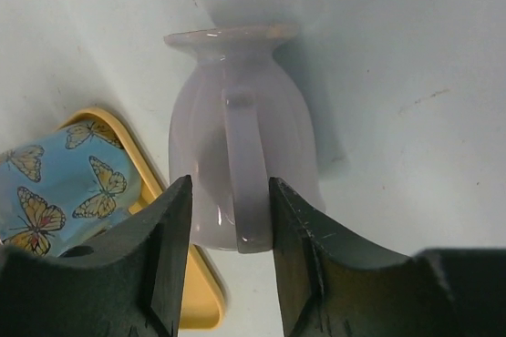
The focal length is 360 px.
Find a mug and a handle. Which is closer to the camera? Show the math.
Mug: at (53, 191), depth: about 22.6 cm
Handle: at (250, 187), depth: about 13.1 cm
Comparison: 13.1 < 22.6
Answer: handle
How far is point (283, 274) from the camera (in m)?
0.11
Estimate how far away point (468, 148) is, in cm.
17.2
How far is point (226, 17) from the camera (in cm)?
20.8
